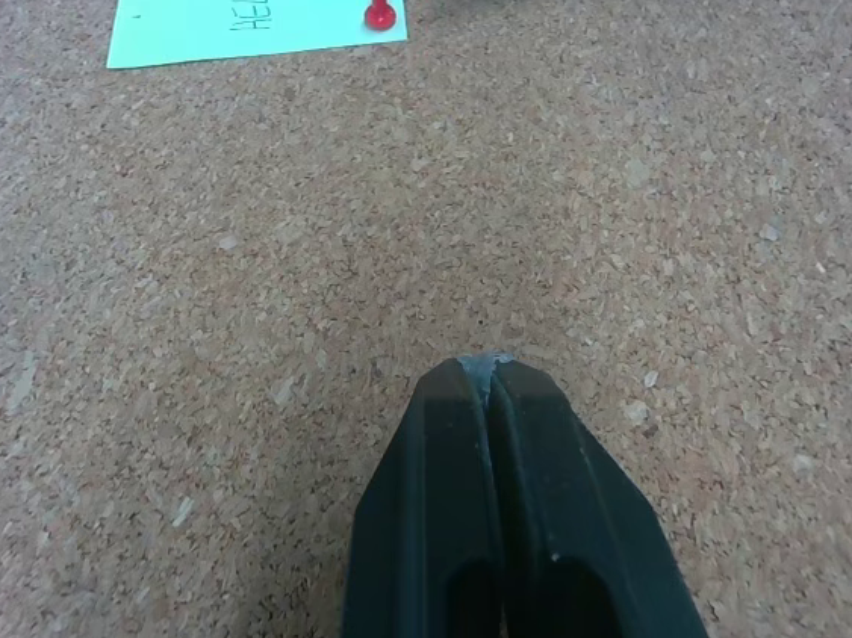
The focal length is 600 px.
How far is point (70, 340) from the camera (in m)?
0.11
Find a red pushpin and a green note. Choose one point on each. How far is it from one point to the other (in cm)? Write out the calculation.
Red pushpin: at (379, 17), depth: about 15.1 cm
Green note: at (188, 9), depth: about 16.0 cm
Gap in the image plane: about 5.3 cm
Depth gap = 16.0 - 15.1 = 0.9 cm
Straight-line distance = sqrt(gap in the image plane^2 + depth gap^2) = sqrt(5.3^2 + 0.9^2) = 5.4 cm
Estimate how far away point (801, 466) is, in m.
0.10
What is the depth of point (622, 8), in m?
0.15
